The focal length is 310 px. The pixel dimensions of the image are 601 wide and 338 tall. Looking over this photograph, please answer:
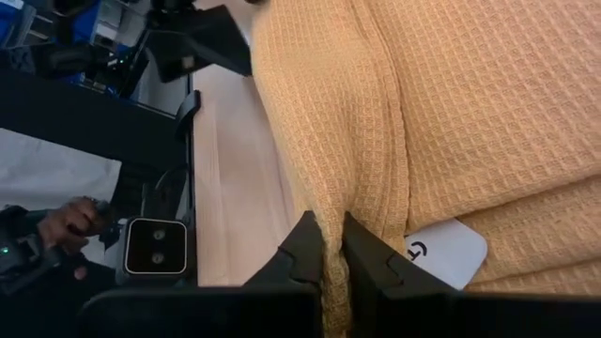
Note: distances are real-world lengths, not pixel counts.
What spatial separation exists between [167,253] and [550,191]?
0.733 ft

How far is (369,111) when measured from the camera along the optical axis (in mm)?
118

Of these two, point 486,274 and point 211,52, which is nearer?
point 486,274

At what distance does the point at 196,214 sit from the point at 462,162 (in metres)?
0.172

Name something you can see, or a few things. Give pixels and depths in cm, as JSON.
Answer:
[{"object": "white tag", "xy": [447, 249], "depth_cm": 10.1}]

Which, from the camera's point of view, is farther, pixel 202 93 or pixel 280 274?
pixel 202 93

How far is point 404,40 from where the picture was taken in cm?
13.4

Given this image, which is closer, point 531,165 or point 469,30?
point 531,165

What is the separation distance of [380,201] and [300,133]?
3.7cm

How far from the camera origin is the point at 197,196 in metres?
0.218

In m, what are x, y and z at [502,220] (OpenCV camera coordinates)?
(0.067, 0.016, 0.101)

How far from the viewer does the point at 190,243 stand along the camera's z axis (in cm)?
21.9

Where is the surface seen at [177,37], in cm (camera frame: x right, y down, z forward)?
(-7.7, -8.3, 18.8)

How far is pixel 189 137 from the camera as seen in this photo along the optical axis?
0.254 meters

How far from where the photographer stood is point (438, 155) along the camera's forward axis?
0.113 m

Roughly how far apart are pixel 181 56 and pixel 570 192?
0.197 meters

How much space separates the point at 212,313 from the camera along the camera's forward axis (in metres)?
0.036

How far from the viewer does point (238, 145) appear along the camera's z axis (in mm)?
193
